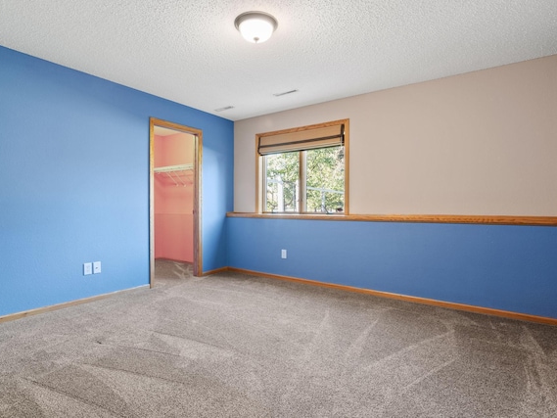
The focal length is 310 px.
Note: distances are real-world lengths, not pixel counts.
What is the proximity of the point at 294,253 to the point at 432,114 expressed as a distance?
2.29 m

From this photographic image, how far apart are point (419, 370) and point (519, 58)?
2.82m

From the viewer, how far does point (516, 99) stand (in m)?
2.95

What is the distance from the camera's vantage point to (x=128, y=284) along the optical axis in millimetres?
3518

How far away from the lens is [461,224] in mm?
3111

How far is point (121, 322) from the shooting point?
259 cm

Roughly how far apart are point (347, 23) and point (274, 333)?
7.83 ft

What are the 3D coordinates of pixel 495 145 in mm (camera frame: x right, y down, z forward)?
(2056, -603, 3036)

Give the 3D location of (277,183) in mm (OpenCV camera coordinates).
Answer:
(-19, -376, 4616)

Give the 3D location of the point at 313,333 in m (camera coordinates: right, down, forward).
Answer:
(0.27, 0.97, 2.45)

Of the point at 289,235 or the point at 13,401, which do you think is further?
the point at 289,235

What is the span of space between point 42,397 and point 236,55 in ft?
9.01

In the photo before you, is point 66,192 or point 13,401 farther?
point 66,192

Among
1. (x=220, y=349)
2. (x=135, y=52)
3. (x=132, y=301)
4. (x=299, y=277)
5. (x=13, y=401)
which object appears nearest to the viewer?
(x=13, y=401)

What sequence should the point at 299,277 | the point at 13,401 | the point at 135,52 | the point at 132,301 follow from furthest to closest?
1. the point at 299,277
2. the point at 132,301
3. the point at 135,52
4. the point at 13,401

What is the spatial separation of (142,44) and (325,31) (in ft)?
4.88

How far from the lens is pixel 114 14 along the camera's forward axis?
2.13 meters

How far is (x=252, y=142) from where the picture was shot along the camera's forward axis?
475 cm

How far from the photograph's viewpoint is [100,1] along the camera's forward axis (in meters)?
2.00

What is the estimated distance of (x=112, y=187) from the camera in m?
3.35

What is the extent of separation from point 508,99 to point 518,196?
905 mm

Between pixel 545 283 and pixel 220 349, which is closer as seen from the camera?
pixel 220 349

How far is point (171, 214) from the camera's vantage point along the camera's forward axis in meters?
5.72
